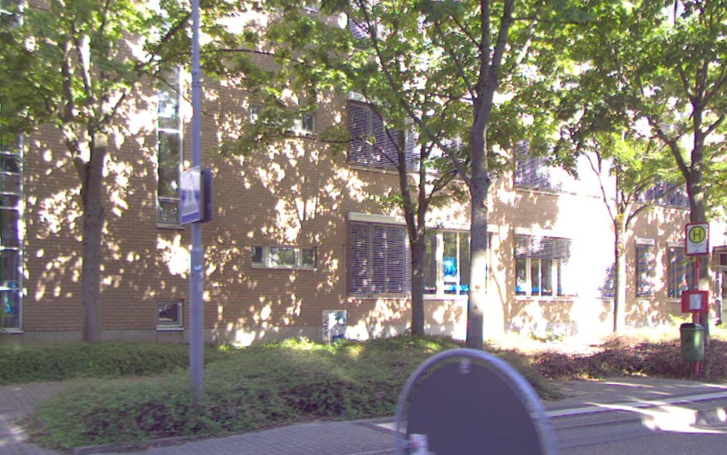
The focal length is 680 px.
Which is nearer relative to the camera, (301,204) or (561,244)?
(301,204)

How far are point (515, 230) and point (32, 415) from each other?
69.0 feet

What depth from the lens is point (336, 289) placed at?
21.3 meters

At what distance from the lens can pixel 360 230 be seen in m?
21.9

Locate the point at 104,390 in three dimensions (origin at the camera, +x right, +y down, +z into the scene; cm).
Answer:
(-290, 174, 731)

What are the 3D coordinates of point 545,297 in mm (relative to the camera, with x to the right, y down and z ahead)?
(7035, 2651, 27075)

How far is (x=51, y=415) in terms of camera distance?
748 cm

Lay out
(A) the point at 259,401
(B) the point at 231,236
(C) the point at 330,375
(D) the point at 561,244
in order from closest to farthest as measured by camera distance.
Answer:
(A) the point at 259,401, (C) the point at 330,375, (B) the point at 231,236, (D) the point at 561,244

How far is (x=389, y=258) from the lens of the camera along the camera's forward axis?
23.5m

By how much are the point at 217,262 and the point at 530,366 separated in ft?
34.6

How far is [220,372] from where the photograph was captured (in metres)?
8.48

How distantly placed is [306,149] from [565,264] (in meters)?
14.7

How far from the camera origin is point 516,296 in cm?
2612

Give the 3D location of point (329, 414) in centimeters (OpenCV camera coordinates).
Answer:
(-43, 224, 832)

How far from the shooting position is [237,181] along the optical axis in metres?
19.7

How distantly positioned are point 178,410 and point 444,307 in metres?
17.4

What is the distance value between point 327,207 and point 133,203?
6.29 m

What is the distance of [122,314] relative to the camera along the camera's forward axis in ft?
55.3

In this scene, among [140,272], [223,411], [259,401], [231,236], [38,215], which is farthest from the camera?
[231,236]

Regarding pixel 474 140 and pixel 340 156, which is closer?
pixel 474 140

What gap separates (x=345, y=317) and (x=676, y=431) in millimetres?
13606

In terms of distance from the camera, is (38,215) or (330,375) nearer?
(330,375)

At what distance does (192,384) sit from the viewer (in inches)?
298
